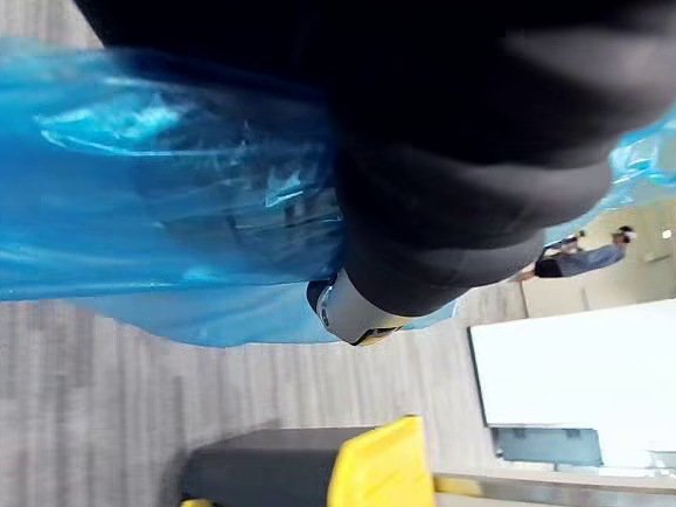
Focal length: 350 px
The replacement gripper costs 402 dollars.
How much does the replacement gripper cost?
The replacement gripper costs 402 dollars.

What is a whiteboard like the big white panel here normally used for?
Writing and drawing with markers

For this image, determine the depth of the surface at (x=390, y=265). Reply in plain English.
It's roughly 3.6 in from the lens.

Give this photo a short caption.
Blue plastic beside a black robot arm

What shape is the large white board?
The white board is rectangular.

